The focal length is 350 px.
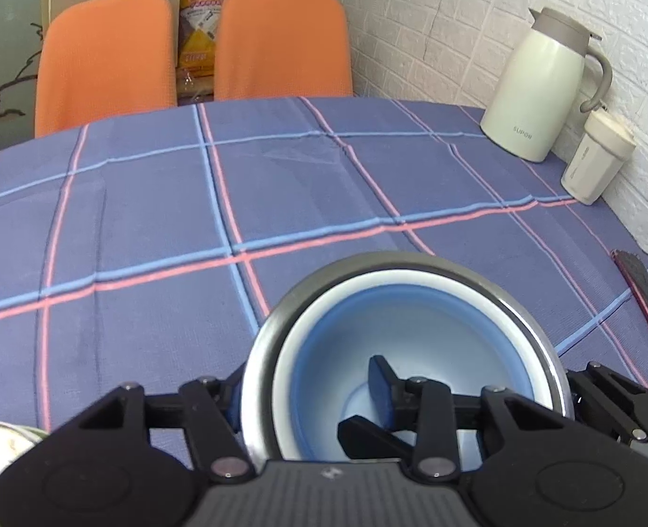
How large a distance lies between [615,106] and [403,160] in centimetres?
41.5

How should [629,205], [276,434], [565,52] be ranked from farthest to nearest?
1. [629,205]
2. [565,52]
3. [276,434]

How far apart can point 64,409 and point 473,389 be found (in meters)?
0.225

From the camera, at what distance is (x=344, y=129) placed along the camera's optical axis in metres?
0.418

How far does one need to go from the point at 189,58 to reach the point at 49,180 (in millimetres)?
905

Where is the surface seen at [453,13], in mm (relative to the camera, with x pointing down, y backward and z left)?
(-606, -644, -302)

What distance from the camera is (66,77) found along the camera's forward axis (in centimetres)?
56.7

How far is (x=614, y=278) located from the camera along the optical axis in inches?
12.90

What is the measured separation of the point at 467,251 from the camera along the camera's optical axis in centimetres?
30.1

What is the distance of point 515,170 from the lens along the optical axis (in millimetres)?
448

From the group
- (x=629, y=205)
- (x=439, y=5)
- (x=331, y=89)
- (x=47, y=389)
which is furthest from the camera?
(x=331, y=89)

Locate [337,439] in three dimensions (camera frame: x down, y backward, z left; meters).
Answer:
(0.075, -0.137, -0.005)

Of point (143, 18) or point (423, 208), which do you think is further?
point (143, 18)

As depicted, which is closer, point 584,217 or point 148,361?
point 148,361

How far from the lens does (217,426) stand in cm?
7.3

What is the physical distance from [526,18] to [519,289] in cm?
59.4

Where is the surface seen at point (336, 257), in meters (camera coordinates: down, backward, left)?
(-0.005, -0.269, -0.010)

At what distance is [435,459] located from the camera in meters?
0.061

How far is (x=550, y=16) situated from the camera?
341 millimetres

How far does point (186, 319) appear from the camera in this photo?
21.2cm

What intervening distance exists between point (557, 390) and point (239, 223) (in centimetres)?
24.5

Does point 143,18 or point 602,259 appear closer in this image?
point 602,259

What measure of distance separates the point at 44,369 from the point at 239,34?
0.834m
